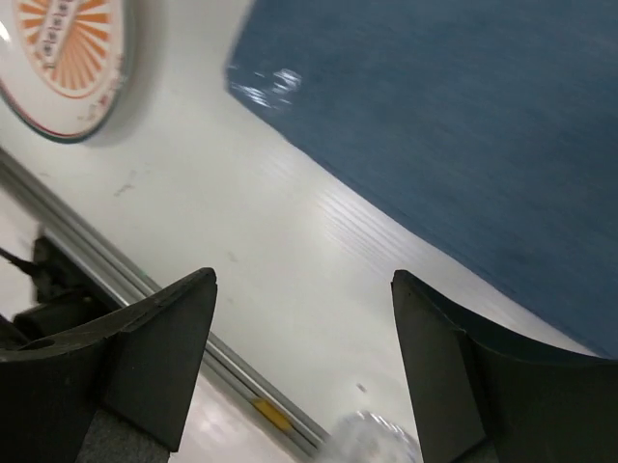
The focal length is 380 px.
What distance is point column 568, row 311 from the camera at in centimetres?
Roughly 19.7 centimeters.
is point column 250, row 158 further away than 20 centimeters from cam
Answer yes or no.
Yes.
Say the depth of point column 533, row 116. Answer in centimetres.
Roughly 18.0 centimeters.
does point column 162, row 311 exceed 22 centimeters in distance from the camera
Answer yes or no.
No.
how far apart point column 560, row 185 and point column 533, row 116
Answer in centimetres.
Roughly 3.6 centimeters.
